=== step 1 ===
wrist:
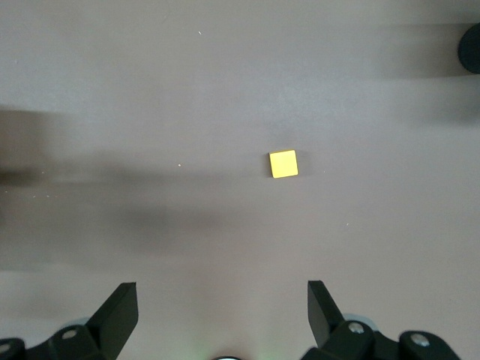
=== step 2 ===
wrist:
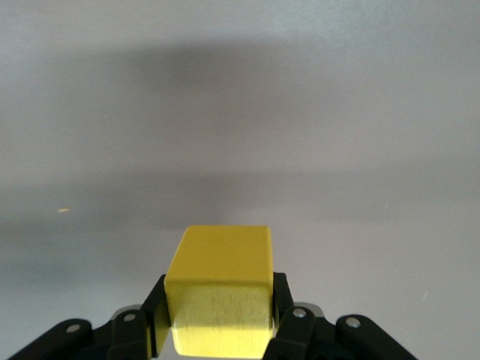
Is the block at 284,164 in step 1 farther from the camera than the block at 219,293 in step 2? yep
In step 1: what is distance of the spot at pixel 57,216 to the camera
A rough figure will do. roughly 670 mm
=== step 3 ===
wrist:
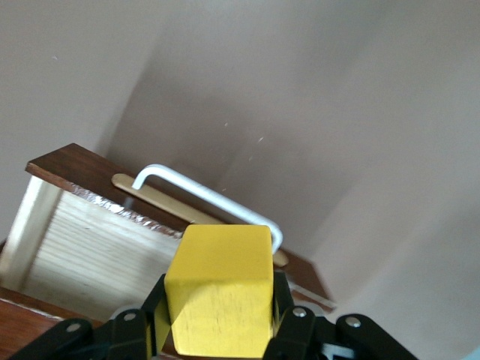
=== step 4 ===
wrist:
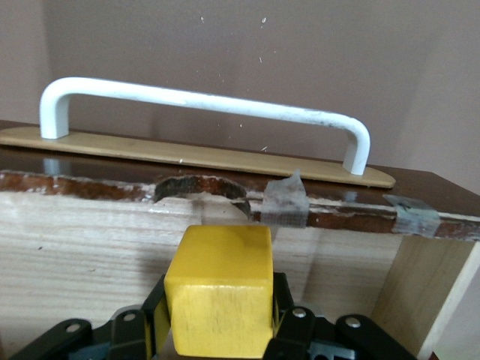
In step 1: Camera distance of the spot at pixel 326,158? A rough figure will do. roughly 618 mm
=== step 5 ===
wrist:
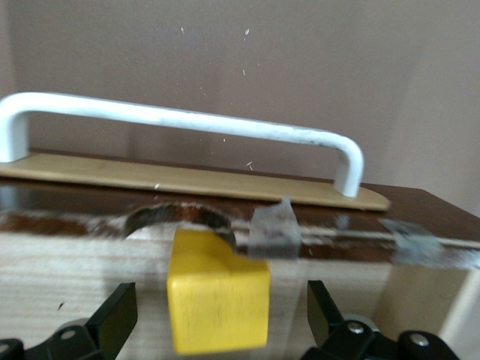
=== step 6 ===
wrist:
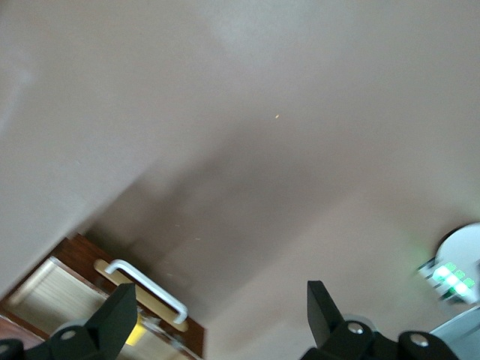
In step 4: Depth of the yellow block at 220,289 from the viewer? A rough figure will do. roughly 123 mm
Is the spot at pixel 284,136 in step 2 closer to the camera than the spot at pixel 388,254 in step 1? yep
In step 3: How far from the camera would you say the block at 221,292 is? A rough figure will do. roughly 127 mm
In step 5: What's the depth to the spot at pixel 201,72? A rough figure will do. roughly 255 mm
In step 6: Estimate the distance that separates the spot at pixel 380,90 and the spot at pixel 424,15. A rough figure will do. roughly 137 mm
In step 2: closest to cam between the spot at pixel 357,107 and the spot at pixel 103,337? the spot at pixel 103,337
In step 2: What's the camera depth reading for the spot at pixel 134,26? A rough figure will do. roughly 208 mm
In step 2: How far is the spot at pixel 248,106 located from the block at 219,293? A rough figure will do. roughly 150 mm
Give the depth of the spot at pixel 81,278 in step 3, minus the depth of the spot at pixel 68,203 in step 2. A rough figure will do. 52 mm
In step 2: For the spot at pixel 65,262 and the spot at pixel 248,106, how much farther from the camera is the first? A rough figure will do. roughly 84 mm
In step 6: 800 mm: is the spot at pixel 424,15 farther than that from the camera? nope
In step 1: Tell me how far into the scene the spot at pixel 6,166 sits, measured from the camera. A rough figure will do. roughly 653 mm
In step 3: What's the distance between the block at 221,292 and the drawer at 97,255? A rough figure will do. roughly 252 mm
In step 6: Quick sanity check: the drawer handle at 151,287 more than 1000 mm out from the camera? nope
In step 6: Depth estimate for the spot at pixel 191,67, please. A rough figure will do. roughly 524 mm
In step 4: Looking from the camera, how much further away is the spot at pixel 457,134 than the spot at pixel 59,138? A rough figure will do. roughly 184 mm
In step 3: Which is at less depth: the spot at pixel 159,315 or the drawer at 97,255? the spot at pixel 159,315
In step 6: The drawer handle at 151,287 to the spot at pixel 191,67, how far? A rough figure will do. roughly 400 mm
